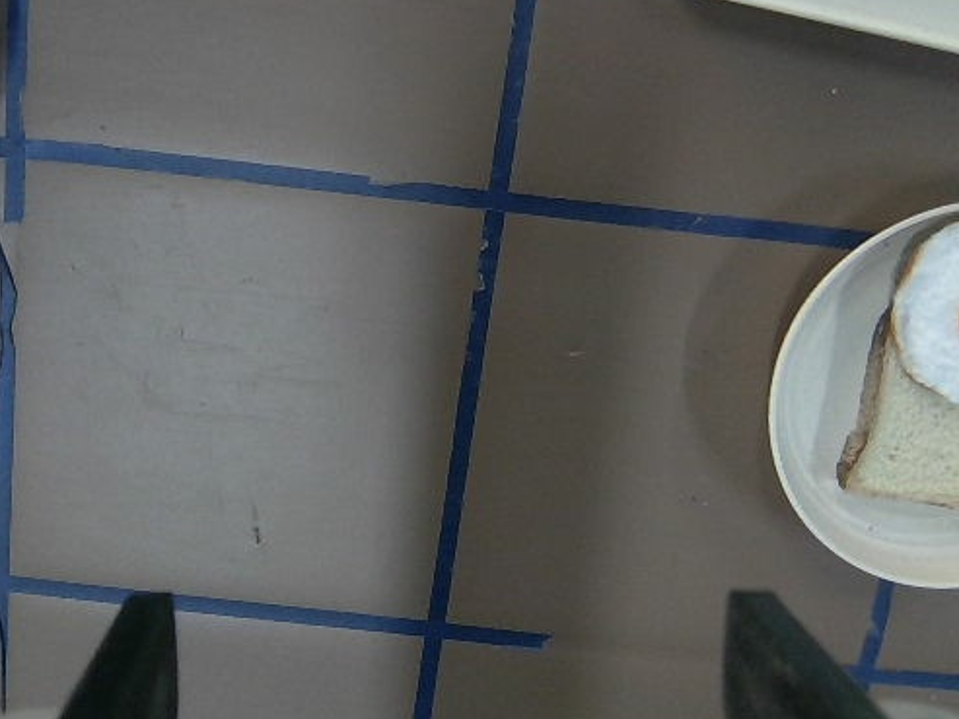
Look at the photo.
Prompt: Should the plate located at (915, 545) go left or right, in this view, to end up in line with the gripper?
Response: left

Prompt: To line up with the gripper, should the fried egg travel right or left across the picture?
Response: left

Prompt: With the fried egg as the fixed target, is the plate located at (915, 545) moved down or up in the image?
Response: up

